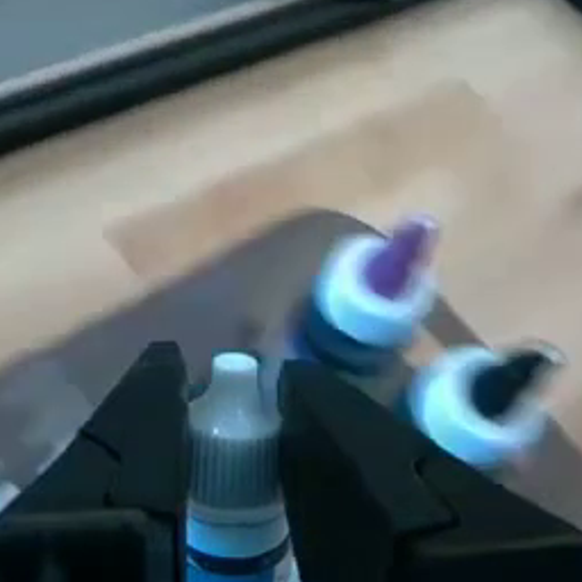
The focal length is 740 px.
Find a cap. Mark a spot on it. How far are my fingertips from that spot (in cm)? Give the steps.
Where the fingertips would meet: at (249, 384), depth ~ 11.0 cm
Cap: at (253, 483), depth ~ 8.8 cm
Ahead = object depth - fingertip depth = 8.8 - 11.0 = -2.2 cm
Right of the fingertips ~ -0.1 cm
Down from the fingertips ~ 0.8 cm
Total distance = sqrt(ahead**2 + right**2 + down**2) = sqrt((-2.2)**2 + (-0.1)**2 + 0.8**2) = 2.3 cm
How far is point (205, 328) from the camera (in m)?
0.296
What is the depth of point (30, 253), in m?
0.305
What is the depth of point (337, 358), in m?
0.208
